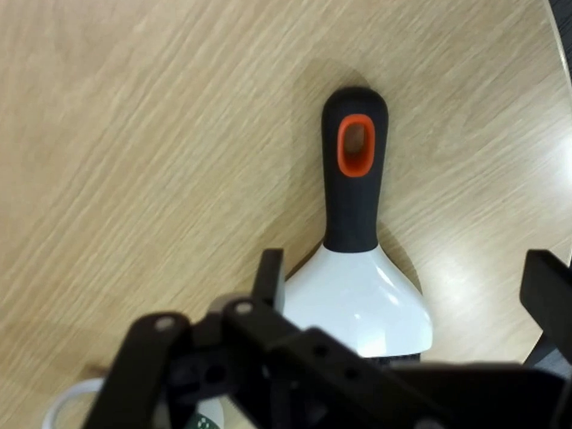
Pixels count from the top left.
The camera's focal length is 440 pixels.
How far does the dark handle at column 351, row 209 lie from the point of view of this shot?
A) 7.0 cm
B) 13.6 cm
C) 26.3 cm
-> C)
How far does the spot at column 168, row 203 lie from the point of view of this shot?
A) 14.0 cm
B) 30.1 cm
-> B)
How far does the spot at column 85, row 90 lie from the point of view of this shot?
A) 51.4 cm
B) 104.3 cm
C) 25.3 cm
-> C)
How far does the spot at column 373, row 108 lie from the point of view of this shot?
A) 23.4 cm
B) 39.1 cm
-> A)
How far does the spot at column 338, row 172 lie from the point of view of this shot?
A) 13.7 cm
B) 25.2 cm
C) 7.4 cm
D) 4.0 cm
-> B)
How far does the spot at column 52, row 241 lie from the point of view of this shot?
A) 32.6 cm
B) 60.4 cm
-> A)
